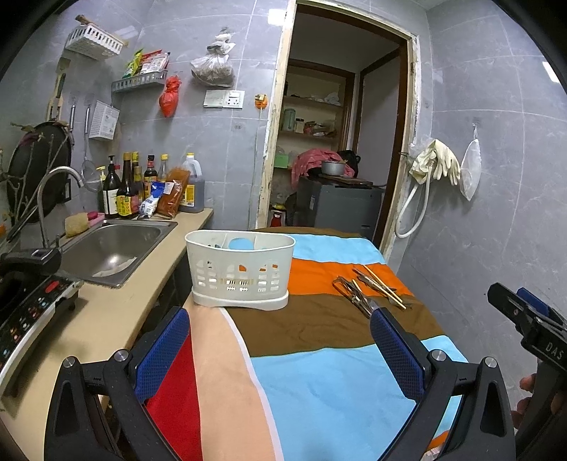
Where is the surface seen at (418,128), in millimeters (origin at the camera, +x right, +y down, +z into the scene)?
(739, -632, 865)

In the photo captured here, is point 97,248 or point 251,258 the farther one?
point 97,248

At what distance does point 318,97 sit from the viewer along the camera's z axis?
1.91 metres

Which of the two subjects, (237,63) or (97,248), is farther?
(237,63)

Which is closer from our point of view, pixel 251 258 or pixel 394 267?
pixel 251 258

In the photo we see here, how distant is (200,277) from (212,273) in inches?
1.14

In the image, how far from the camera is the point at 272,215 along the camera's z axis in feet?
6.87

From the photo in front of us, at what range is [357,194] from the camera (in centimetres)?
139.1

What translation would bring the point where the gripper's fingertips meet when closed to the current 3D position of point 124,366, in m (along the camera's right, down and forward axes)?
(-0.057, 0.008, -0.075)

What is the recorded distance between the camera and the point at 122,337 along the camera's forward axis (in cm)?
25.7

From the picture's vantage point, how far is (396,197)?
41.21 inches

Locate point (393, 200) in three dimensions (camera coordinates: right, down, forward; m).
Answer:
(0.625, -0.261, 1.076)

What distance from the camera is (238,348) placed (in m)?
0.30

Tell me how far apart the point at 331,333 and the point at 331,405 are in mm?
142

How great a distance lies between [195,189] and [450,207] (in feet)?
3.76

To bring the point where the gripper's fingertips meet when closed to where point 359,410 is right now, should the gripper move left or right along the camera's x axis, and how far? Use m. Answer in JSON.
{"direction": "right", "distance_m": 0.101}

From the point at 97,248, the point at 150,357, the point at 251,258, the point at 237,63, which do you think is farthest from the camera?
the point at 237,63

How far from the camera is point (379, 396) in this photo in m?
0.22

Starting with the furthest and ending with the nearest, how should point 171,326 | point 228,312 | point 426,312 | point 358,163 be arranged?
point 358,163, point 426,312, point 228,312, point 171,326

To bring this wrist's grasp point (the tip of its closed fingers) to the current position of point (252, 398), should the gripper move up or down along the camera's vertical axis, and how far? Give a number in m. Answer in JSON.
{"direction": "down", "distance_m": 0.150}

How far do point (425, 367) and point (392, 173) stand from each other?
1258 millimetres

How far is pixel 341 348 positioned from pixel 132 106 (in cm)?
121.3

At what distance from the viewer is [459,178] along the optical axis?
65.4 cm

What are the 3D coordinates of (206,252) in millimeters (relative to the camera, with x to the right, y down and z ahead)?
(-117, 8, 334)

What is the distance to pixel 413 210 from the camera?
103.0 centimetres

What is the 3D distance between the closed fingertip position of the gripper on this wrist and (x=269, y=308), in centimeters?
27.5

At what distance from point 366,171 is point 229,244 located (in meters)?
1.70
